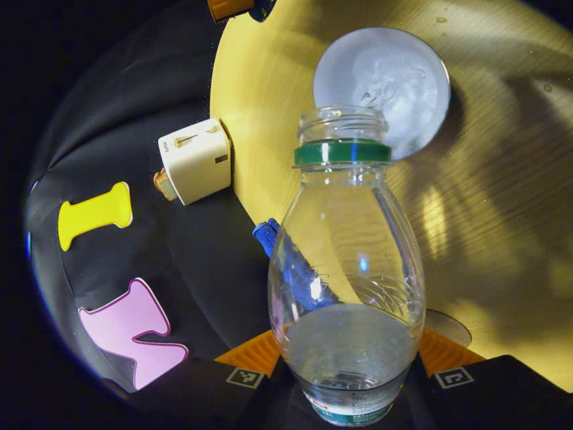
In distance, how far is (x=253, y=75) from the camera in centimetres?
25.8

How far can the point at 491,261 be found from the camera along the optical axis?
106mm

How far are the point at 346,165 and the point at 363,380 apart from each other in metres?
0.094

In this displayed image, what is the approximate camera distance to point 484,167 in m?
0.090

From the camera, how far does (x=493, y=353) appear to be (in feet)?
0.381

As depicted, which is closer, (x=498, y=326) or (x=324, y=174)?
(x=324, y=174)

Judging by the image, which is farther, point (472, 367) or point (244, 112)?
point (244, 112)

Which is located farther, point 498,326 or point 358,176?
point 498,326

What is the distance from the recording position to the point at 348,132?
0.071m

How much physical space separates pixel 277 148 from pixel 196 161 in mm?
246

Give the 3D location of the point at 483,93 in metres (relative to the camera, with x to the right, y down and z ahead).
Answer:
(0.103, -0.084, 0.065)

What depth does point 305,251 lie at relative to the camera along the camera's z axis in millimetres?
69

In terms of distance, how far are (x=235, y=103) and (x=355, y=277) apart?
0.403 meters

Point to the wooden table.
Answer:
[555, 178]

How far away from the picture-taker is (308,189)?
0.077m

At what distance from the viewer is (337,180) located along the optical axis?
2.79 inches

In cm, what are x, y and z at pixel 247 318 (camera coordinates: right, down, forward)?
(-10.0, 25.4, 42.9)

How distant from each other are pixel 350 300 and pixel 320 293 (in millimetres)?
10

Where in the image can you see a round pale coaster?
[392, 83]
